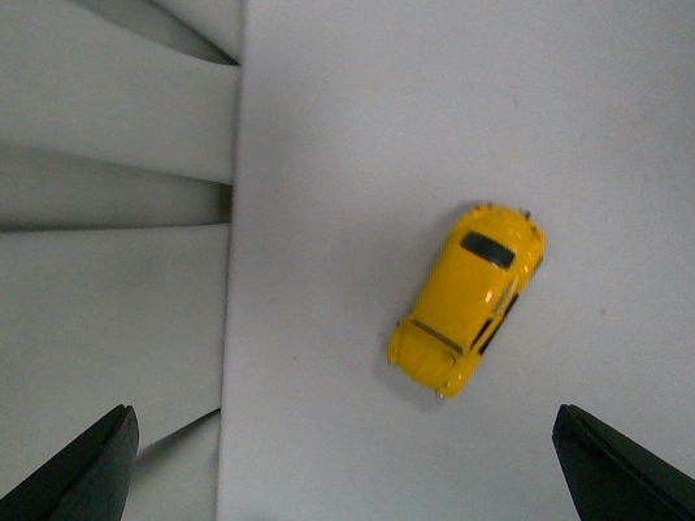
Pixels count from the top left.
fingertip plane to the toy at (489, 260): 14.5 cm
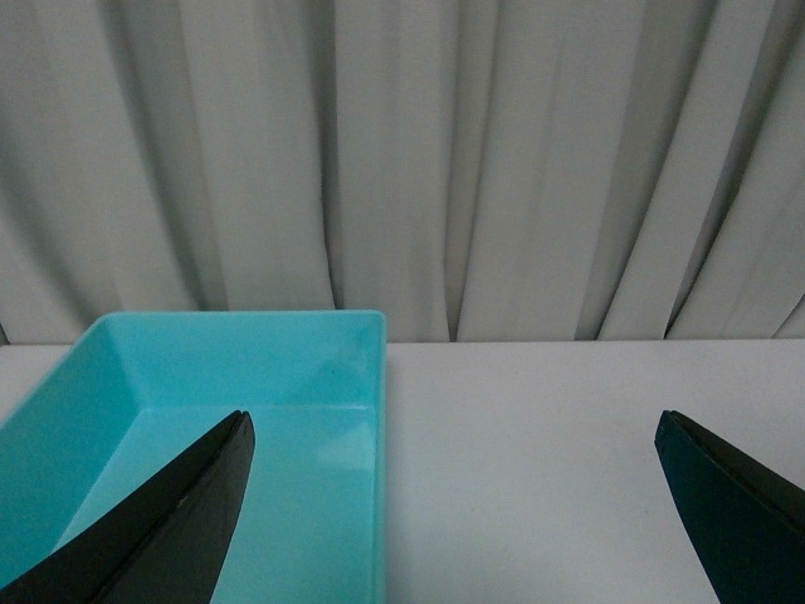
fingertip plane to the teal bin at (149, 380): 28.3 cm
